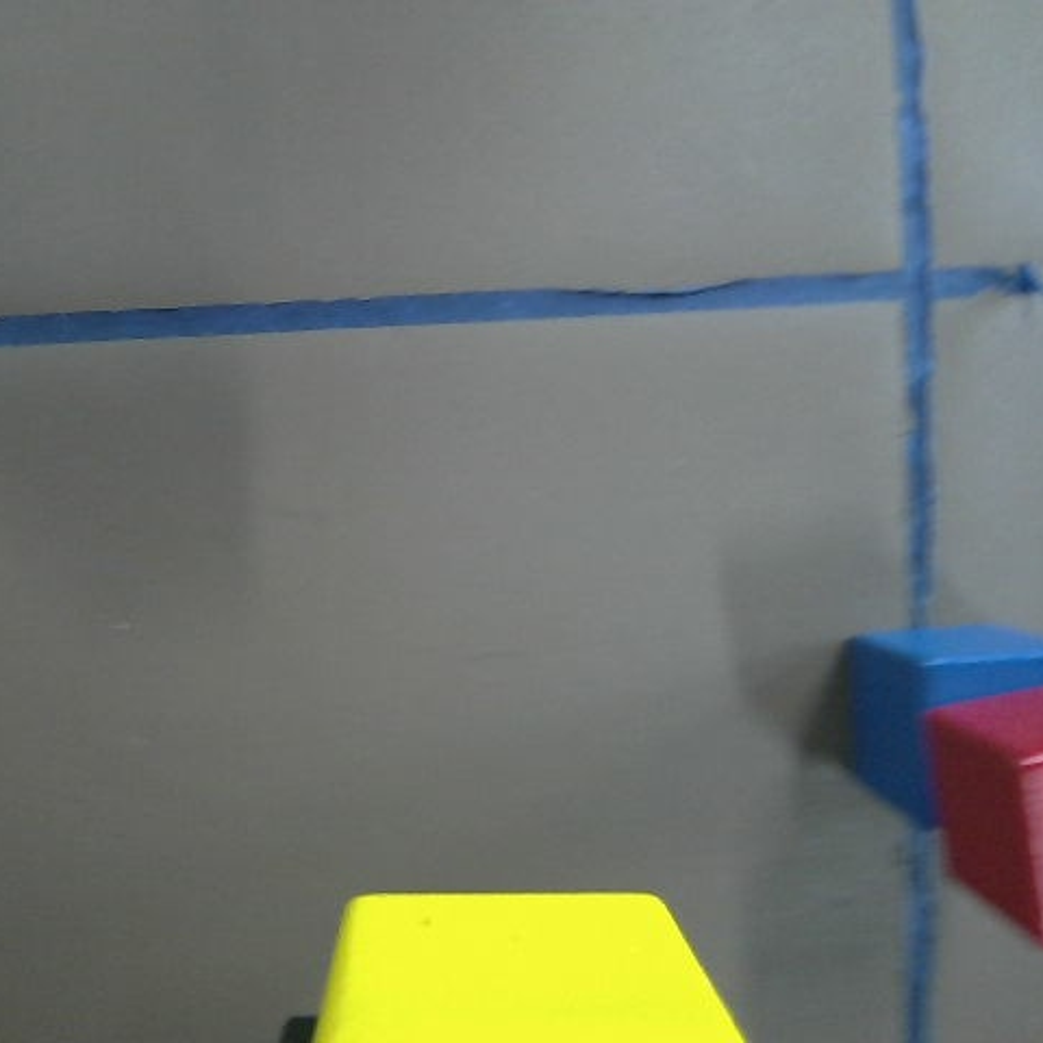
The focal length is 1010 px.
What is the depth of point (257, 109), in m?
0.328
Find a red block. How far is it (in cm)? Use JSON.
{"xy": [1035, 765], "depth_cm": 24.3}
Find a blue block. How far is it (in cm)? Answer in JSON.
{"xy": [905, 672], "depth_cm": 30.1}
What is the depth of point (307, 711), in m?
0.336
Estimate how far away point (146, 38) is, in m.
0.327
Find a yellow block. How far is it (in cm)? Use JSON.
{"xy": [431, 968], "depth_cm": 14.4}
